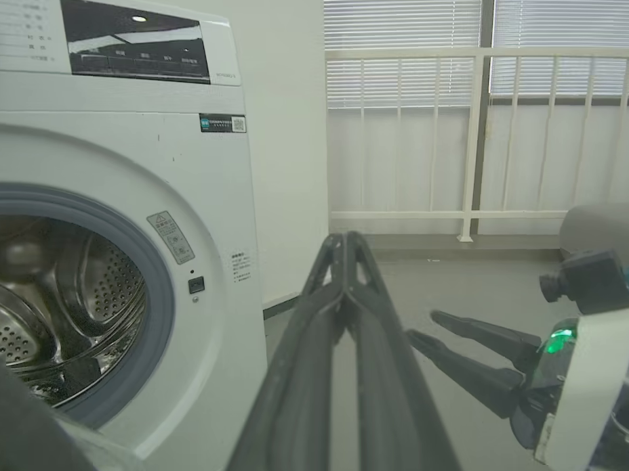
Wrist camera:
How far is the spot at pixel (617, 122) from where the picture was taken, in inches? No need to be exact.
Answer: 58 in.
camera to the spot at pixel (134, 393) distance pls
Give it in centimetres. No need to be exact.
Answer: 50 cm.
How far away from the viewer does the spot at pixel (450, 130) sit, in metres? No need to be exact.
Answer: 1.71 m.
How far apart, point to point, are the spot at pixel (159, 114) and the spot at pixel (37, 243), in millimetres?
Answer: 489 mm.
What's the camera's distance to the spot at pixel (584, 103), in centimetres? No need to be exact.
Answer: 149 cm.
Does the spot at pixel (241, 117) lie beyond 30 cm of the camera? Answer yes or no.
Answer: Yes.
